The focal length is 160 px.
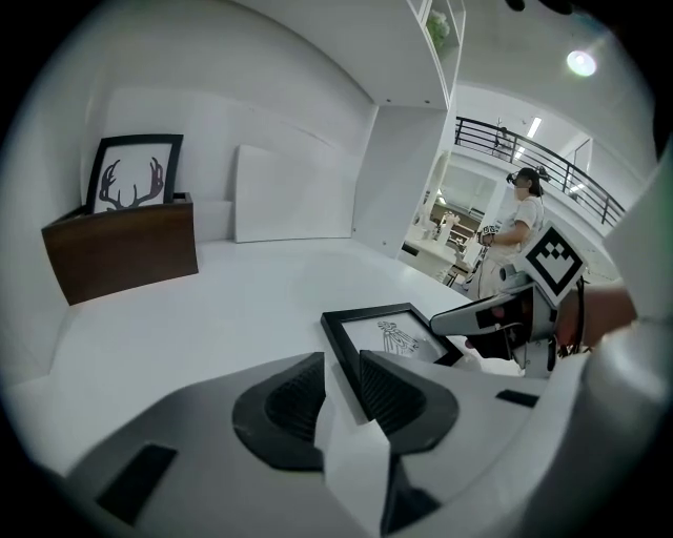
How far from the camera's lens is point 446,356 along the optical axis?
0.158 metres

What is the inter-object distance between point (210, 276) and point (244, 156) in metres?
0.244

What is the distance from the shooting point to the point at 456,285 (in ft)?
6.405

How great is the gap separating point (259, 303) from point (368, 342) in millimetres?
136

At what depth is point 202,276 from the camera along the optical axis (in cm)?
17.8

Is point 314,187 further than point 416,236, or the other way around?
point 416,236

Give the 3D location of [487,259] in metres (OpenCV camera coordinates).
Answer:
(1.039, -0.093, 0.873)

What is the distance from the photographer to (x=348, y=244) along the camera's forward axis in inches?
19.83

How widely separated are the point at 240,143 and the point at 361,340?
1.319 feet

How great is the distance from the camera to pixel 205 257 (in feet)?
0.708

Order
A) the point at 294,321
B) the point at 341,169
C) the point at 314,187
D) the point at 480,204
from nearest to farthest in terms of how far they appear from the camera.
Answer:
the point at 294,321 < the point at 314,187 < the point at 341,169 < the point at 480,204

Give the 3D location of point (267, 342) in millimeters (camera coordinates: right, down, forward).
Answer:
(-68, 67, 137)

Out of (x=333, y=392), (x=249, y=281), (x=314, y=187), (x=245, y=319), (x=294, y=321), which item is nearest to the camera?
(x=333, y=392)

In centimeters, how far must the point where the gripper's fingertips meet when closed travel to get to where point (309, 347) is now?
5.6

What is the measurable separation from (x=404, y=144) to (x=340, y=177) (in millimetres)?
231

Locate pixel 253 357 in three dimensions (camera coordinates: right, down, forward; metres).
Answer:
(-0.074, 0.075, 0.119)

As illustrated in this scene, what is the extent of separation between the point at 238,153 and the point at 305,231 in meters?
0.245

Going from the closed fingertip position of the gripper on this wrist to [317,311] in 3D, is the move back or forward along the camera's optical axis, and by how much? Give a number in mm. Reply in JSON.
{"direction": "forward", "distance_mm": 86}

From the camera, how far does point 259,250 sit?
0.294 meters

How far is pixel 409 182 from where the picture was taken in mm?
422

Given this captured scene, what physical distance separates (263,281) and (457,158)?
13.918 feet

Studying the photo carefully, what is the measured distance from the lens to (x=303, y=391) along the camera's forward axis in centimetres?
8.0

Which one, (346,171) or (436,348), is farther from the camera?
(346,171)

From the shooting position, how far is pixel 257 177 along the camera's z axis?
0.919 feet

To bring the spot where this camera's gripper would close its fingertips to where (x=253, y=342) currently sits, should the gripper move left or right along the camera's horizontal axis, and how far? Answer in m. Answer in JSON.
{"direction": "left", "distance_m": 0.088}

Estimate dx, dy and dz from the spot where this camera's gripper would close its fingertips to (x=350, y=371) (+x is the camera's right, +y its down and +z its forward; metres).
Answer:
(0.002, 0.035, 0.017)

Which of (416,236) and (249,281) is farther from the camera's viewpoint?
(416,236)
